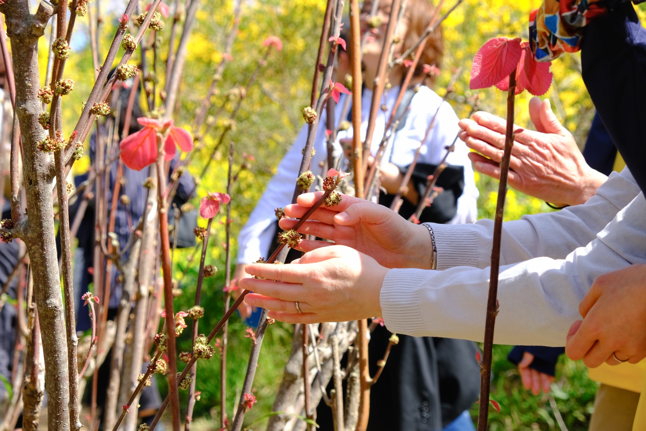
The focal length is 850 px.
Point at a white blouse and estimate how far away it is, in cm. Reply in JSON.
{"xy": [399, 156], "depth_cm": 156.5}
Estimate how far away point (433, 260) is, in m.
1.180
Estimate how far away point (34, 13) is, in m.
0.809
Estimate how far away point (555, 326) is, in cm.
99.7
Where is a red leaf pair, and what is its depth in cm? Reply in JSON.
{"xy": [506, 63], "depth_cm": 86.2}
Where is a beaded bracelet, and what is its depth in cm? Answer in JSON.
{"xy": [434, 247], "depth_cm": 117.8}
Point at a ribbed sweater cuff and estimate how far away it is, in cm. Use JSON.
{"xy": [402, 301], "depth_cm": 99.1}
